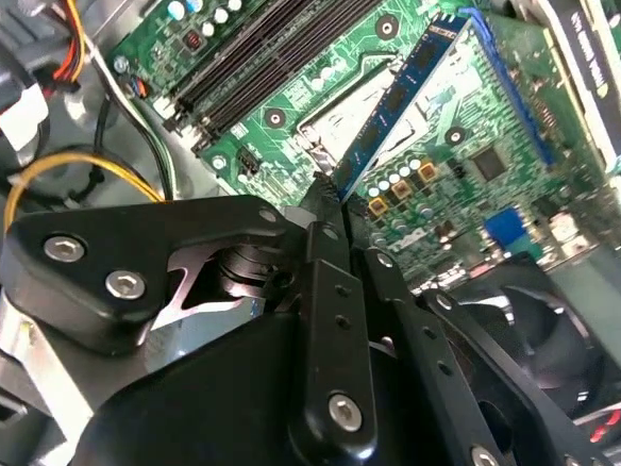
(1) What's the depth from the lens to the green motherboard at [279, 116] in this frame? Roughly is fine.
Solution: Its depth is about 24 cm.
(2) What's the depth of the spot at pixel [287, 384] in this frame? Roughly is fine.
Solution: Its depth is about 7 cm.
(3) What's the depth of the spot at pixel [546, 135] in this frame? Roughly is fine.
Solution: Its depth is about 22 cm.
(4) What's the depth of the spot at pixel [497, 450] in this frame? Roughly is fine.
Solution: Its depth is about 7 cm.
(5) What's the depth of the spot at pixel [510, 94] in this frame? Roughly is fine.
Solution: Its depth is about 23 cm.
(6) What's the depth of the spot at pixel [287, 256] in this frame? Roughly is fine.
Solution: Its depth is about 11 cm.
